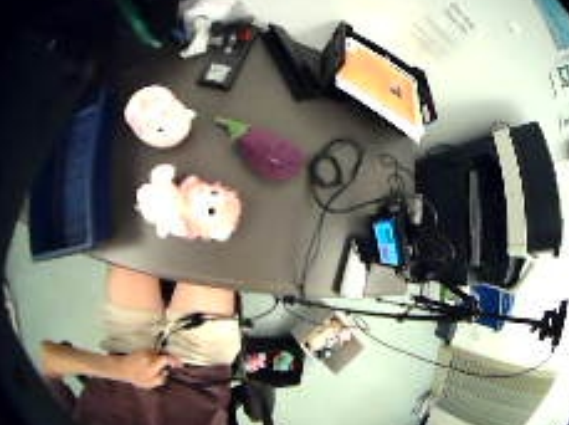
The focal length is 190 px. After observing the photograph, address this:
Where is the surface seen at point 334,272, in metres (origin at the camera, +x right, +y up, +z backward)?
(0.118, -0.144, -0.430)

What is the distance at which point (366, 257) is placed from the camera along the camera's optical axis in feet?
1.469

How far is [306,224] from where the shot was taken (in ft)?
1.392

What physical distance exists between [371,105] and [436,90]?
1.493 ft

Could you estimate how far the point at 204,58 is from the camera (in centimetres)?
39.6

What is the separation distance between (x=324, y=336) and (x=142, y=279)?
3.513 ft

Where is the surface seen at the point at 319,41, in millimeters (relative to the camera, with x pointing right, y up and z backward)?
(105, 565, -465)

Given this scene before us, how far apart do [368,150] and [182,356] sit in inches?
30.29

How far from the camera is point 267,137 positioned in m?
0.369

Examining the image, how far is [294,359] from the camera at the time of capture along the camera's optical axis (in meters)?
1.011

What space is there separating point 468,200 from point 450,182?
0.410 ft

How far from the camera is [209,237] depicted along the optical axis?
319mm

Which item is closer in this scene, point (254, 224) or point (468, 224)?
point (254, 224)

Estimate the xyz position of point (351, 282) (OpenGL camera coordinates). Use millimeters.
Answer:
(161, -170, -422)

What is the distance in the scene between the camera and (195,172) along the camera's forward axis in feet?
1.217

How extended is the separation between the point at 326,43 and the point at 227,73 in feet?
1.191

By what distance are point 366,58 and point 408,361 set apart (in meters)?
2.356

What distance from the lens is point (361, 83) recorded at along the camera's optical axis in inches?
15.48

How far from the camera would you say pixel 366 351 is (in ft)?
4.132
